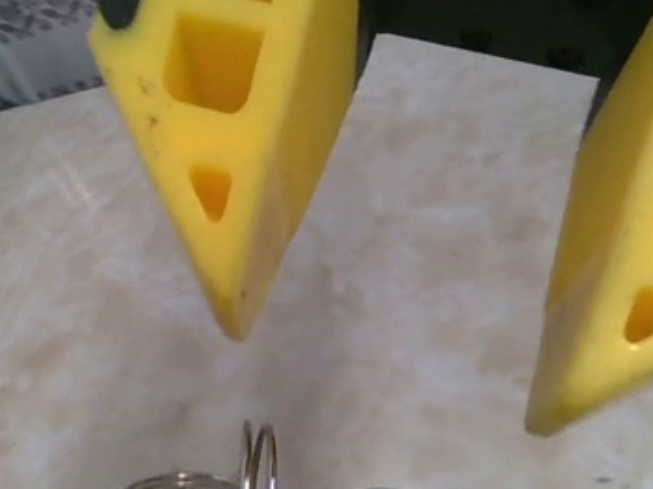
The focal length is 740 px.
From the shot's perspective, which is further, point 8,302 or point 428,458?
point 8,302

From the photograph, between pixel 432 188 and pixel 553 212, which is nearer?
pixel 553 212

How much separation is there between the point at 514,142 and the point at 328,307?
0.529ft

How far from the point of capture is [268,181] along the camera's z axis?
0.273 ft

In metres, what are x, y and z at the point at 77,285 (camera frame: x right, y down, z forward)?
(-0.181, 0.029, 0.516)

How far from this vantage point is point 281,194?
9.2 cm

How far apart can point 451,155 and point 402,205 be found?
0.163 feet

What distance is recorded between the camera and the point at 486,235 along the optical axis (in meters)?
0.433

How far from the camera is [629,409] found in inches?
13.14

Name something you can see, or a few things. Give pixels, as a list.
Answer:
- keyring [255,476]

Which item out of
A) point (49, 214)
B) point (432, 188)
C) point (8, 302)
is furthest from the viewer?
point (49, 214)

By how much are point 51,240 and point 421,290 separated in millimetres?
311

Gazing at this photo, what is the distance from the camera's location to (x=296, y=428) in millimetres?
376

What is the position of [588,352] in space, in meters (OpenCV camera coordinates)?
(0.026, 0.011, 0.077)

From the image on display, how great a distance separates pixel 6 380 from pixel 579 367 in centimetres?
46.3

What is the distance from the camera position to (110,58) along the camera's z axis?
0.277 feet

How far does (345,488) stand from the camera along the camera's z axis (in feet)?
1.128

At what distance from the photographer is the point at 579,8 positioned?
12.8cm
